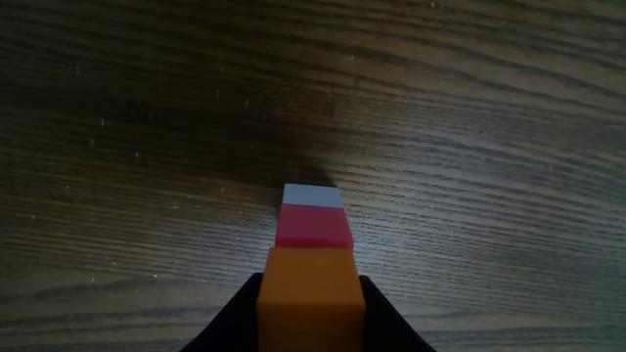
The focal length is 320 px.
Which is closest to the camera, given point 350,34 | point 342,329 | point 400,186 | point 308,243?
point 342,329

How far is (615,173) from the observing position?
0.154 m

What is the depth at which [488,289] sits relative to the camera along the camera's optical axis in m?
0.172

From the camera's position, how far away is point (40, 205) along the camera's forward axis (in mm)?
153

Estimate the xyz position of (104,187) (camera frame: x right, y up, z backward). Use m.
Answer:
(-0.097, -0.005, -0.151)

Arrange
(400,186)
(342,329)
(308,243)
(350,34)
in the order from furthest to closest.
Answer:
1. (400,186)
2. (350,34)
3. (308,243)
4. (342,329)

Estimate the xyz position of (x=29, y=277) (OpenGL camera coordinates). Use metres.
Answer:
(-0.145, -0.053, -0.164)

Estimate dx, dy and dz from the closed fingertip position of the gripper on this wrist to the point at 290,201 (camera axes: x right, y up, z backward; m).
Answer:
(-0.007, 0.025, -0.035)

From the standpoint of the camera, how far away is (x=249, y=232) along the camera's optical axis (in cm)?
15.9

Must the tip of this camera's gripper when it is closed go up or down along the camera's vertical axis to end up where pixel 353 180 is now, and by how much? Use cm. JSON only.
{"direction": "up", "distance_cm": 3.4}

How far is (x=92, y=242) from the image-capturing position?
159 millimetres

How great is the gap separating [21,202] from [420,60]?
19.9cm

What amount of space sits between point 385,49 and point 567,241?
0.138 m

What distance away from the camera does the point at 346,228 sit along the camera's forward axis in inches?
4.43

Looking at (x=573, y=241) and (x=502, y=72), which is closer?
(x=502, y=72)

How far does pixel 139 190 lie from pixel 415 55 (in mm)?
141

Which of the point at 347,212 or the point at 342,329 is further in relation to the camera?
the point at 347,212

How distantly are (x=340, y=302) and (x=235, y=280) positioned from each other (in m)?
0.105

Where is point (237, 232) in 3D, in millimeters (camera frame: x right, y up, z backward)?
(-35, -28, -159)

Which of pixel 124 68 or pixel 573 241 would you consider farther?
pixel 573 241

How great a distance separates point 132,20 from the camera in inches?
5.13

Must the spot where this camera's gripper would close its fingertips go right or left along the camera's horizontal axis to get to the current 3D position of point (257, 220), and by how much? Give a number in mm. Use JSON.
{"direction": "left", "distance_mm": 25}

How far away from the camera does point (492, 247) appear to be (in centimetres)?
16.4

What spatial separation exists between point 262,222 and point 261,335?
84 millimetres

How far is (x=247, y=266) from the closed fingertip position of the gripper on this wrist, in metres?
0.075

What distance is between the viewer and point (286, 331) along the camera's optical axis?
0.249 ft

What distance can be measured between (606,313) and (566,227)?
0.064 metres
